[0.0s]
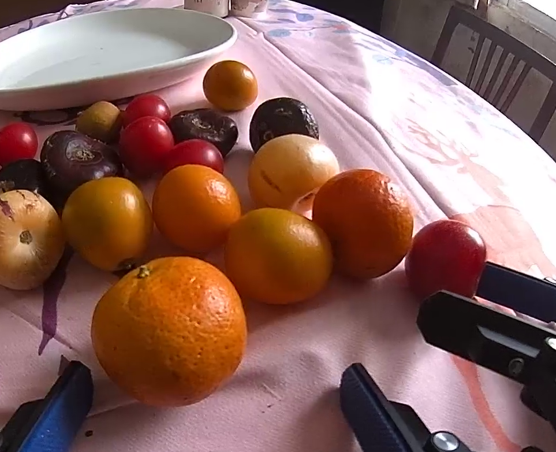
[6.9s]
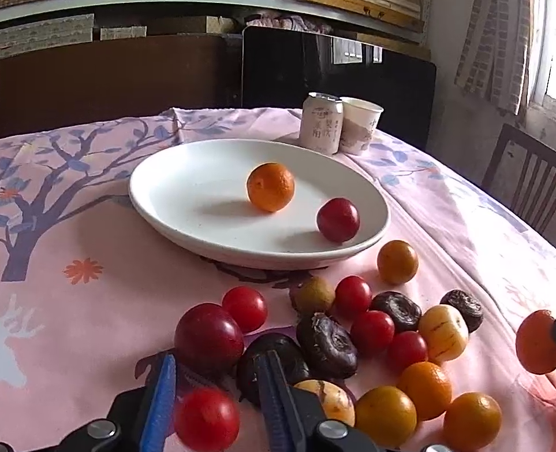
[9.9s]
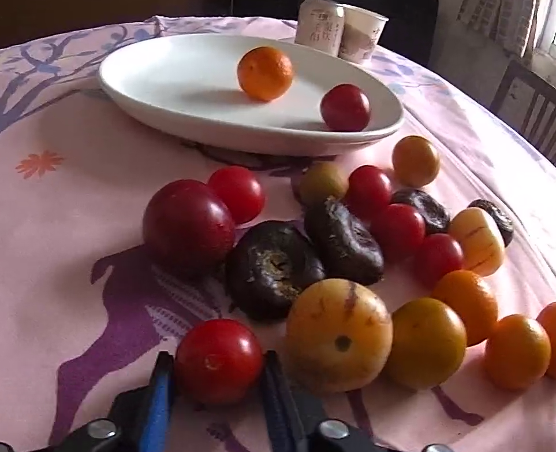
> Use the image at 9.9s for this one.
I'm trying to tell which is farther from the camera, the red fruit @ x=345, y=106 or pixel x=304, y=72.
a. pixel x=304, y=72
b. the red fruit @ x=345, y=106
a
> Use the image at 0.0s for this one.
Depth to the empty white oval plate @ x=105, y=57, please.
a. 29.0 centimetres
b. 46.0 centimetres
a
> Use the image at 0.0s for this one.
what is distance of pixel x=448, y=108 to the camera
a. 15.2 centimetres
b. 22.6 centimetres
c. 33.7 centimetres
c
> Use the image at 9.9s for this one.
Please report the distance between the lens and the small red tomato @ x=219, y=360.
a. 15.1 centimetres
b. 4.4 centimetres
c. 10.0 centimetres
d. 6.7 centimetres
c
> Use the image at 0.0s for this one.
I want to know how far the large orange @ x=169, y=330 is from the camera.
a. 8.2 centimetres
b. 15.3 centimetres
a
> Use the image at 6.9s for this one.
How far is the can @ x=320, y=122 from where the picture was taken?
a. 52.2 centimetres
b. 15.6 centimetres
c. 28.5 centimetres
a
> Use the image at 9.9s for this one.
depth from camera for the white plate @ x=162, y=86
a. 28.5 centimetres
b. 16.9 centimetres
a
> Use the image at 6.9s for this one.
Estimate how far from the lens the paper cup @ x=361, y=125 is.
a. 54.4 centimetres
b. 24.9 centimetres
a
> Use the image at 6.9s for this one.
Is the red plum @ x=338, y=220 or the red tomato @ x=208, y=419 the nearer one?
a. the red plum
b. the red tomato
b
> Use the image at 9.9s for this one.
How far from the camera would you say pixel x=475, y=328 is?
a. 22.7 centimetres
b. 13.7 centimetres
b
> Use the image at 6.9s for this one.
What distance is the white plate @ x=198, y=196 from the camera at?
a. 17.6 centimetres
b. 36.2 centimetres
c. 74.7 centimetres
b
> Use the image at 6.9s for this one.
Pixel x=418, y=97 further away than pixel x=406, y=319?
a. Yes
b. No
a
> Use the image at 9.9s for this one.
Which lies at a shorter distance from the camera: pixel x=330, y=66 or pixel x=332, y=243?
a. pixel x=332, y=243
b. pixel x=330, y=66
a
